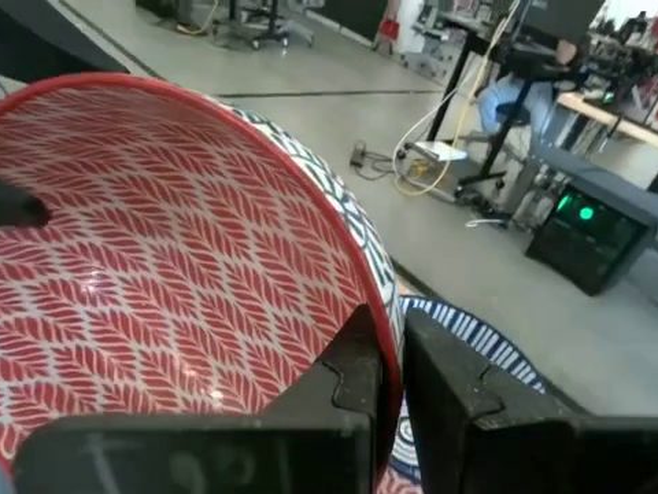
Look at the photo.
How far apart are the spot at column 643, row 346 and the spot at column 124, row 290 in real space, point to point? Tell me briefly.
240.1 centimetres

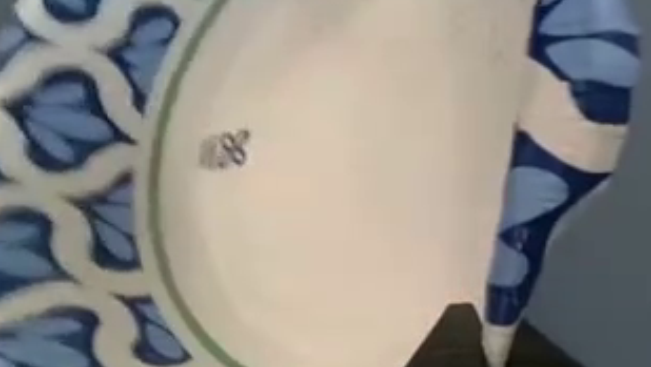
How far apart are the spot at column 384, row 325 and the spot at column 55, row 256 in real space, point to point? Tell me briefly.
8.5 centimetres

